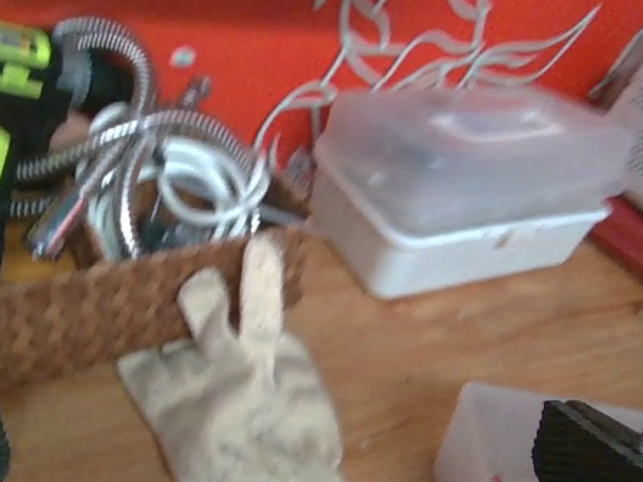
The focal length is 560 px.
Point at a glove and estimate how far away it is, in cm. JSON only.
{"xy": [237, 410], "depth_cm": 32.8}
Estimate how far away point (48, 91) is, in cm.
38.0
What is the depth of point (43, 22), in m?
0.423
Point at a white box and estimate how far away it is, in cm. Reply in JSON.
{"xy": [464, 465], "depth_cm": 30.7}
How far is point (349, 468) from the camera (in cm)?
34.7
